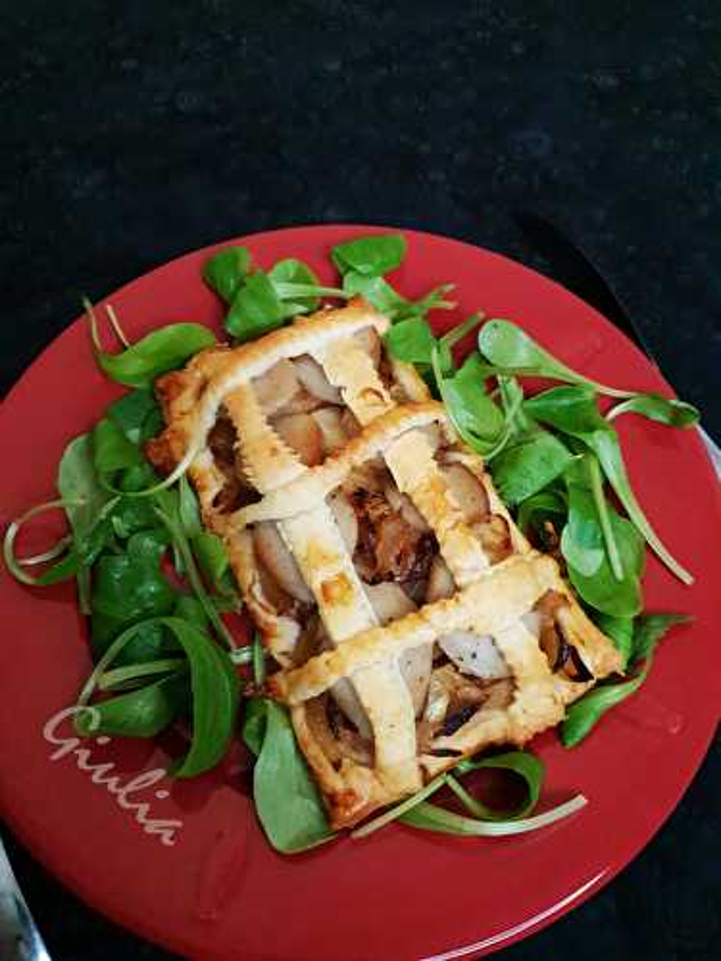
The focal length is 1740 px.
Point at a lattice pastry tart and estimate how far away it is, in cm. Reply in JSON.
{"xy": [372, 560], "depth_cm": 55.5}
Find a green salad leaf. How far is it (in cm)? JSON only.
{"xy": [606, 450], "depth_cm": 59.0}
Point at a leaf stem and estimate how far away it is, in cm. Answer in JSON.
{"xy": [195, 577], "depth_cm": 56.5}
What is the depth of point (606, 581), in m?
0.57
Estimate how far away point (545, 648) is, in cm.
55.7
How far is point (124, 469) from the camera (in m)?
0.58
